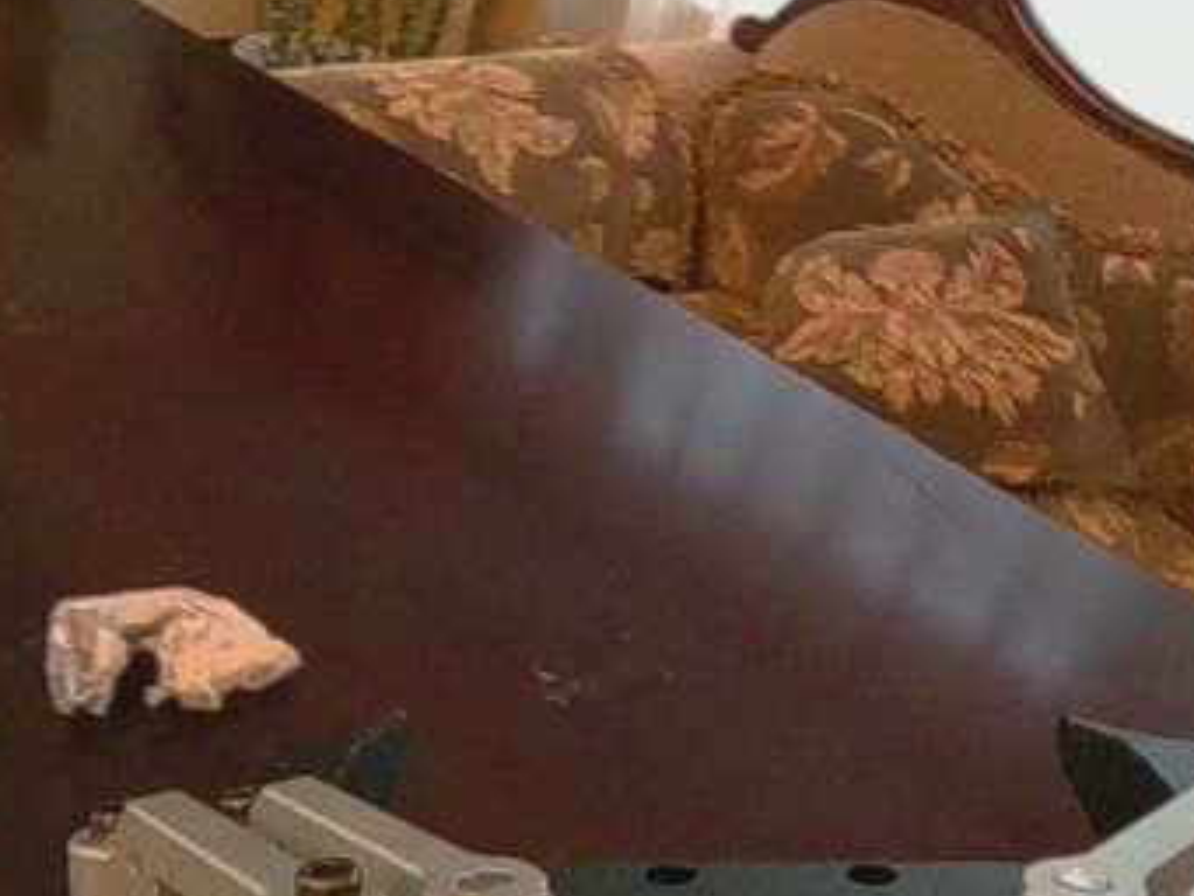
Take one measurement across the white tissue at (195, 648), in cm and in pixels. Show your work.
Actual size ≈ 5.2 cm
Edges: (46, 653), (287, 646)
Apparent size = √((287 - 46)² + (653 - 646)²) = 241 px
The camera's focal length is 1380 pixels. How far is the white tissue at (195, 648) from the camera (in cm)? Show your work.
Distance from the camera = focal length · actual size / apparent size = 1380 · 5.2 / 241 = 29.8 cm
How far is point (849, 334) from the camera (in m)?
1.368
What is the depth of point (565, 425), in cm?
47.4
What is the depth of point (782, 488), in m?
0.477
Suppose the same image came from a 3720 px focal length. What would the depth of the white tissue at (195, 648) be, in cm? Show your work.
Distance from the camera = focal length · actual size / apparent size = 3720 · 5.2 / 241 = 80.3 cm
